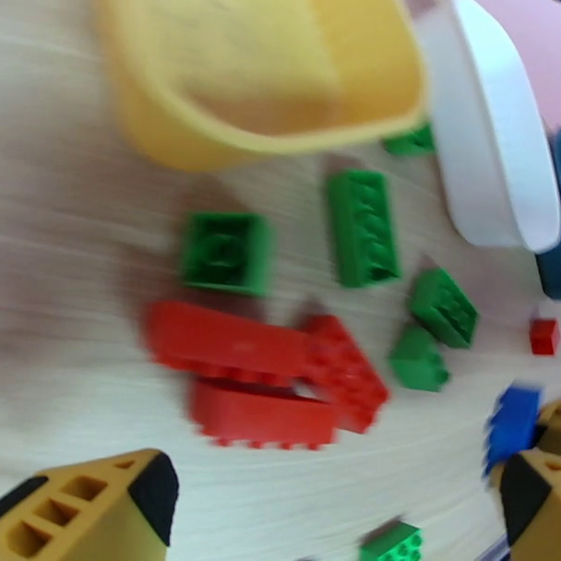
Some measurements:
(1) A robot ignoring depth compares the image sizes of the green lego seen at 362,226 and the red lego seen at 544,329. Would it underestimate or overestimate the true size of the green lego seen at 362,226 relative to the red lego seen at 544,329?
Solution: overestimate
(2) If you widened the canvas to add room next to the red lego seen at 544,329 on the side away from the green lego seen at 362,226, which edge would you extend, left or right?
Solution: right
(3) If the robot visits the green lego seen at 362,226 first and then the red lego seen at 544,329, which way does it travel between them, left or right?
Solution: right
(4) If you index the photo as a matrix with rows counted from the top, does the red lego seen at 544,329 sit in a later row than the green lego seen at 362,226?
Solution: yes
